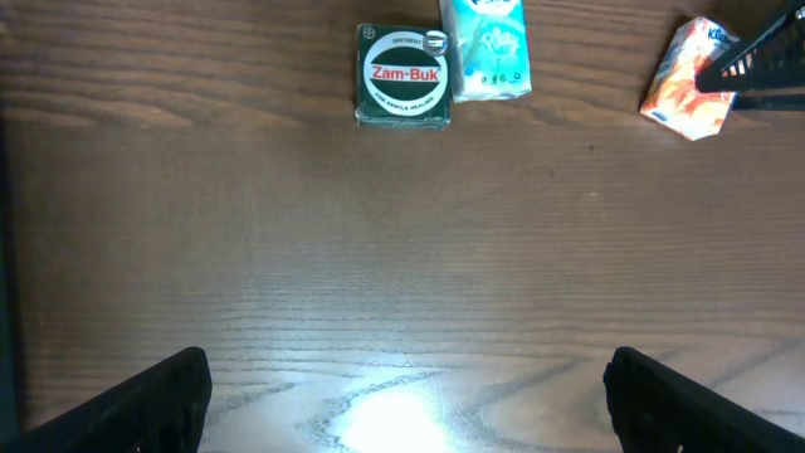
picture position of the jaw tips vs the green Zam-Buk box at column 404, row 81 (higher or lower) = Lower.
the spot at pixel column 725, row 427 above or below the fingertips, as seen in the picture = Below.
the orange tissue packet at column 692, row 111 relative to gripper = Right 208 mm, up 19 mm, forward 230 mm.
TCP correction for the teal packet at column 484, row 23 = Right 52 mm, up 75 mm.
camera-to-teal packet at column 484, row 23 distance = 266 mm.
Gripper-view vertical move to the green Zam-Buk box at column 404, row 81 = Up.
